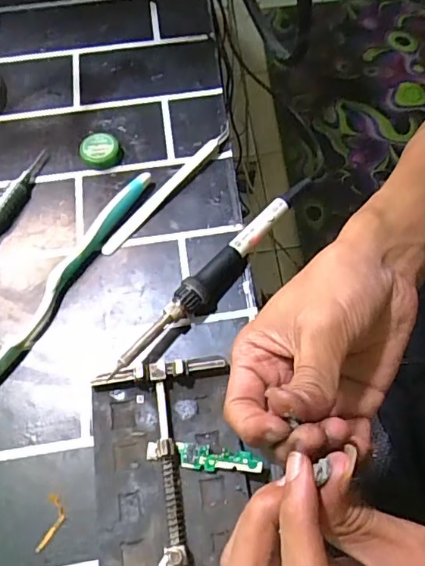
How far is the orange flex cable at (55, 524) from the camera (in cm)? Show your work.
Opposite edges: (54, 493), (38, 553)
Real size parallel to the image plane ≈ 3.7 cm
Size in the image = sqrt((54 - 38)^2 + (553 - 493)^2) = 62 px
Focal length ≈ 530 px
Distance = focal length * real size / size in the image = 530 * 3.7 / 62 = 31.6 cm
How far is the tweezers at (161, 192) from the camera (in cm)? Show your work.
Opposite edges: (102, 254), (228, 129)
Real size parallel to the image plane ≈ 14.0 cm
Size in the image = sqrt((228 - 102)^2 + (254 - 129)^2) = 177 px
Distance = focal length * real size / size in the image = 530 * 14.0 / 177 = 41.9 cm
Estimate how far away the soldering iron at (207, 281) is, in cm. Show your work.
Opposite edges: (98, 376), (312, 180)
Real size parallel to the image plane ≈ 20.5 cm
Size in the image = sqrt((312 - 98)^2 + (376 - 180)^2) = 290 px
Distance = focal length * real size / size in the image = 530 * 20.5 / 290 = 37.5 cm
